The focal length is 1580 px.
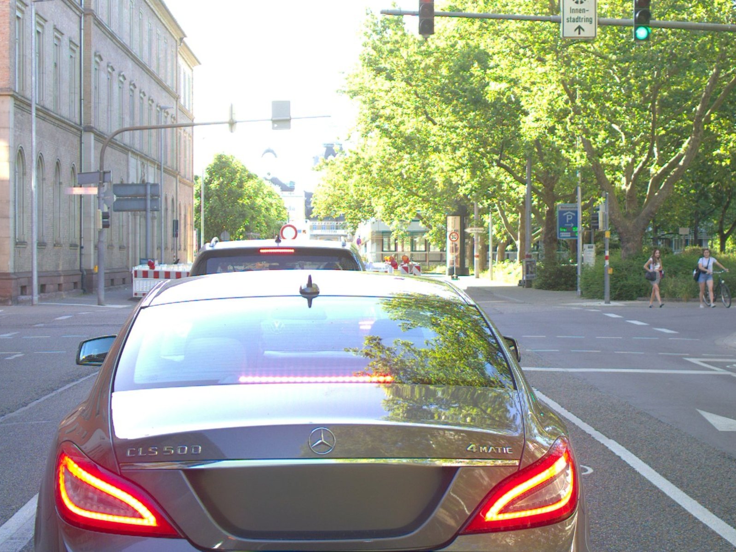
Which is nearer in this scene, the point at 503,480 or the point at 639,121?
the point at 503,480

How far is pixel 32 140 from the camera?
45.5 m

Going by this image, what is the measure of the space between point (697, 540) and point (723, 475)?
8.67ft

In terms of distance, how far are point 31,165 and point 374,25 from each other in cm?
2883

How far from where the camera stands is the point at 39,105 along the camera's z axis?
4626 cm

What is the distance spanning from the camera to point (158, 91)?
236ft

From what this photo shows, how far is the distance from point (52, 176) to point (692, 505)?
41.6 m

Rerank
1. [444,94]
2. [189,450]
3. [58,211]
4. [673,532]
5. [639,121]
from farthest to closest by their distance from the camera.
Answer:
[444,94]
[639,121]
[58,211]
[673,532]
[189,450]

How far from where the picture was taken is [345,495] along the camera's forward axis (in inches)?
180

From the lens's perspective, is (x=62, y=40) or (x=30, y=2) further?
(x=62, y=40)

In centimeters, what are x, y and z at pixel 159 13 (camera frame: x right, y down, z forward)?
(-959, -1202, 7235)

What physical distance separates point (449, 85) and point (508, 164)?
4663 mm

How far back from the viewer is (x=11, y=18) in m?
44.1

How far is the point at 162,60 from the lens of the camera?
73468 millimetres

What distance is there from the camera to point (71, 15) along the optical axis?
51698mm

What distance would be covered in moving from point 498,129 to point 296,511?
205 ft

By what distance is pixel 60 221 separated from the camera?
164ft

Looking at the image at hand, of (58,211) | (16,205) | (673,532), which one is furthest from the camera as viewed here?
(58,211)

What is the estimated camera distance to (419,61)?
7295 centimetres

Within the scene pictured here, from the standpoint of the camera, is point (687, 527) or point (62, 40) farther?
point (62, 40)

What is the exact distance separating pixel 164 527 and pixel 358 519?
0.57 m

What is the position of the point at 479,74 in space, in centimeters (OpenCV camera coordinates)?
(465, -838, 6603)

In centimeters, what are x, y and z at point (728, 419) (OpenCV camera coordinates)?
(342, 135, 1498)
